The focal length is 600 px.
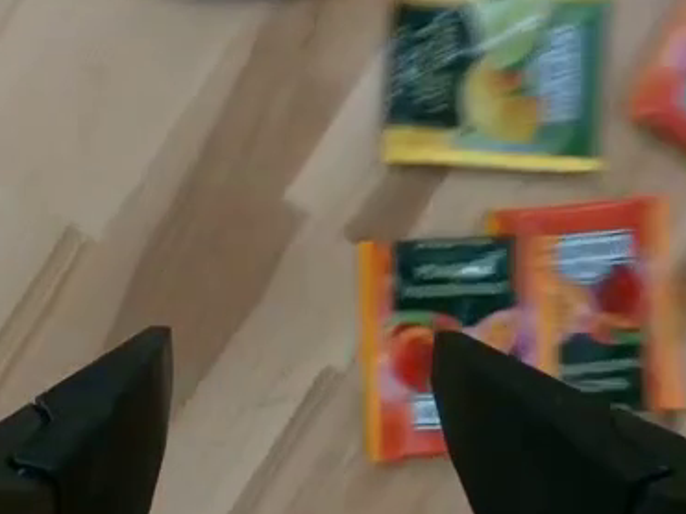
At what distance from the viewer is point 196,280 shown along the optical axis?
0.662 ft

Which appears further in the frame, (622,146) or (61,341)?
(622,146)

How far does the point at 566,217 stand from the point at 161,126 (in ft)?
0.472

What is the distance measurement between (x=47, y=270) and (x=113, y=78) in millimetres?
69

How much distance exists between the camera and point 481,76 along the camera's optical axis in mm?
214

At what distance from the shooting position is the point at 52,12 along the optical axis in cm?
18.9

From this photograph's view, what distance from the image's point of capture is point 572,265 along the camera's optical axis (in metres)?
0.222

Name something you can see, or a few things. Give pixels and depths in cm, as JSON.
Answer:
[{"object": "red sachet", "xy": [407, 363], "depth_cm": 21.4}]

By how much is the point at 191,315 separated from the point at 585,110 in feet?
0.506

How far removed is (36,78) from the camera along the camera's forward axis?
0.621 feet

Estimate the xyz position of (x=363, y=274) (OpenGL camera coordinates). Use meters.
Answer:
(0.006, -0.006, -0.212)

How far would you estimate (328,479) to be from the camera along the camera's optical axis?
0.213 meters

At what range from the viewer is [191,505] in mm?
204

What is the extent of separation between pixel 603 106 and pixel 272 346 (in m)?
0.144

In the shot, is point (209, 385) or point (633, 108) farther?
point (633, 108)

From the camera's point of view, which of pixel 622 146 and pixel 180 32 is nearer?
pixel 180 32

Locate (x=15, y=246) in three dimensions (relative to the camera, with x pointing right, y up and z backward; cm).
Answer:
(-11.1, 0.3, -19.0)

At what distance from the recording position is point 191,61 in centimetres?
19.9
